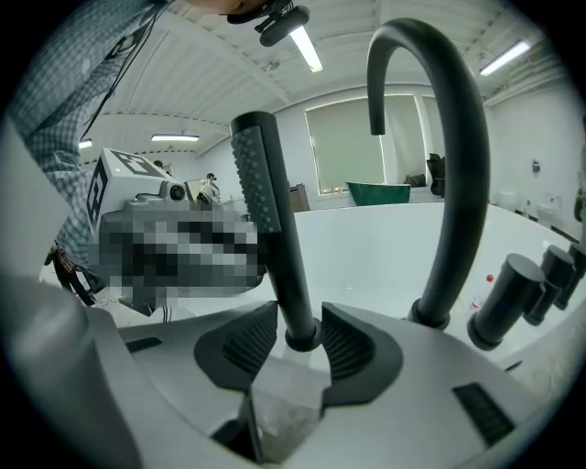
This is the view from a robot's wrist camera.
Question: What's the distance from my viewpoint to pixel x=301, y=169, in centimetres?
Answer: 328.8 centimetres.

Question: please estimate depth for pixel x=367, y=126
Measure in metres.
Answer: 2.438 metres.

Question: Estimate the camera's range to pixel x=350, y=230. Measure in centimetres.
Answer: 66.7 centimetres.

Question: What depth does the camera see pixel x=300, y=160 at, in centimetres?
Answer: 322.5 centimetres.

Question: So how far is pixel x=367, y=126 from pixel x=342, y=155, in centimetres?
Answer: 89.8 centimetres.

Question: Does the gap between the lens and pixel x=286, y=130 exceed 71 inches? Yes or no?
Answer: Yes.

